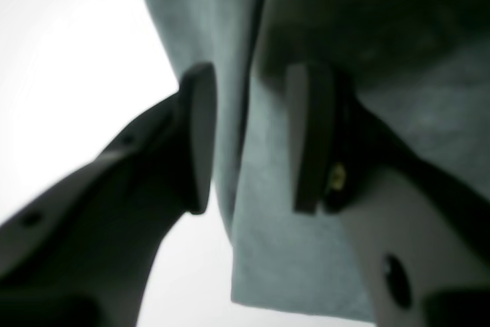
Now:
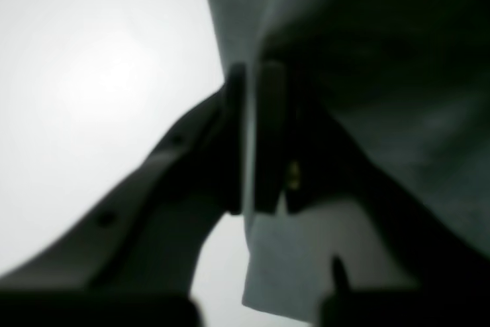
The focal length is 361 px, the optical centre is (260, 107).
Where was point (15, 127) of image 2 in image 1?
[7, 154]
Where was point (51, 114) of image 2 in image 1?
[34, 140]
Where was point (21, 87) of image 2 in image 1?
[5, 119]
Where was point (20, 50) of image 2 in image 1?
out of view
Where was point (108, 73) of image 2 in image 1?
[75, 99]
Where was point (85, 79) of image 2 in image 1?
[57, 107]
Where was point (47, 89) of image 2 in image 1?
[27, 119]
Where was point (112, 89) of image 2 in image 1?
[82, 114]
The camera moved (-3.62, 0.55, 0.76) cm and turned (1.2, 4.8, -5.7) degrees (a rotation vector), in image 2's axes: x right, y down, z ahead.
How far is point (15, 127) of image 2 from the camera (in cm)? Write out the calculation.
Match in image 1: (7, 154)
Lens distortion: small
With the camera's turn undone = (7, 154) rotated by (-1.2, -4.8, 5.7) degrees = (-46, 136)
Disparity in x = -46 - 15 = -61 px
Pixels from centre = -46 - 260 = -306 px
Depth = (focal length * move right - pixels from centre * move ahead) / disparity = (361 * (-3.62) - (-306) * 0.76) / (-61) = (-1306.82 - (-232.56)) / (-61) = -1074.26 / (-61) = 17.6 cm
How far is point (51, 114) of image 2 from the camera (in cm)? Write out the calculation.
Match in image 1: (34, 140)
Lens distortion: small
With the camera's turn undone = (34, 140) rotated by (-1.2, -4.8, 5.7) degrees = (-14, 124)
Disparity in x = -14 - 51 = -65 px
Pixels from centre = -14 - 260 = -274 px
Depth = (focal length * move right - pixels from centre * move ahead) / disparity = (361 * (-3.62) - (-274) * 0.76) / (-65) = (-1306.82 - (-208.24)) / (-65) = -1098.58 / (-65) = 16.9 cm
